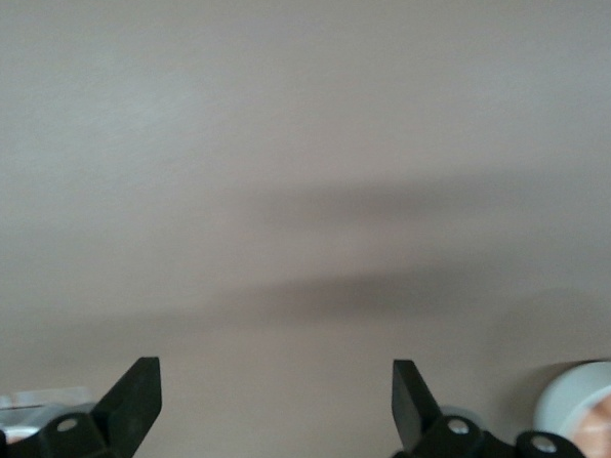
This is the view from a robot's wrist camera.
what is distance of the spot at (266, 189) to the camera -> 29.5 centimetres
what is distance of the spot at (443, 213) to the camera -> 30.5 centimetres
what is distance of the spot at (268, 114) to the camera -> 28.5 centimetres
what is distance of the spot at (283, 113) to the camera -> 28.5 centimetres
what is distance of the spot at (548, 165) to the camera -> 30.2 centimetres
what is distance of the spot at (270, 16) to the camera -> 27.2 centimetres
